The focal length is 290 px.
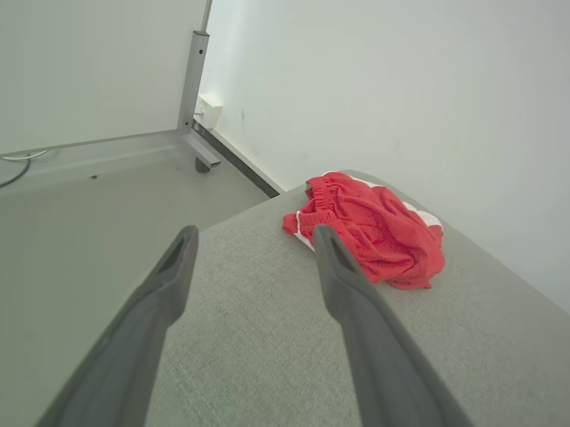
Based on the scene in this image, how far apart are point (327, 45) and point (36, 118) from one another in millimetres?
689

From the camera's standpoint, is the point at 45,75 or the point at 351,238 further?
the point at 45,75

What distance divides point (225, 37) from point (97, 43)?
15.36 inches

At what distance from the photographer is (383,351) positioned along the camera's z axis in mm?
64

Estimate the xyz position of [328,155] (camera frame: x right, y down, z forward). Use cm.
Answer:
(11.4, -15.5, 78.5)

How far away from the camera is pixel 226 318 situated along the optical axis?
9.42 inches

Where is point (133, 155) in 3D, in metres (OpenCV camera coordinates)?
(-0.472, -0.184, 0.854)

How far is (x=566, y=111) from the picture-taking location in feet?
1.707

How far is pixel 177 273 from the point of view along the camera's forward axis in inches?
3.15

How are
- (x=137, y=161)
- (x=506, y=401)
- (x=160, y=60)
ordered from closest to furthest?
(x=506, y=401), (x=160, y=60), (x=137, y=161)

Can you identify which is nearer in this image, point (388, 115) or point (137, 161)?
point (388, 115)

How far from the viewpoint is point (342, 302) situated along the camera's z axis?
79mm

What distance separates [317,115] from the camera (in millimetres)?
768

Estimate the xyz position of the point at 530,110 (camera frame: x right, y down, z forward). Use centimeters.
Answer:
(43.8, -18.5, 54.6)

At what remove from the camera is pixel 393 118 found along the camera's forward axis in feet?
2.211

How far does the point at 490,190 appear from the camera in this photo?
61.3cm

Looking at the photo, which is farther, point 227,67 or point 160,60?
point 227,67

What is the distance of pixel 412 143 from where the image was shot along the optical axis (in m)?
0.668

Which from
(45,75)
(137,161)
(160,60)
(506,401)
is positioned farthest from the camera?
(137,161)

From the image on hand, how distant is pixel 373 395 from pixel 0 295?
24.16 inches

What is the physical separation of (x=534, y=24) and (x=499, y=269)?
42.3 cm

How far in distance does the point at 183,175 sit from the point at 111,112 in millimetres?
263

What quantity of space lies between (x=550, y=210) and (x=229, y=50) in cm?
87.2
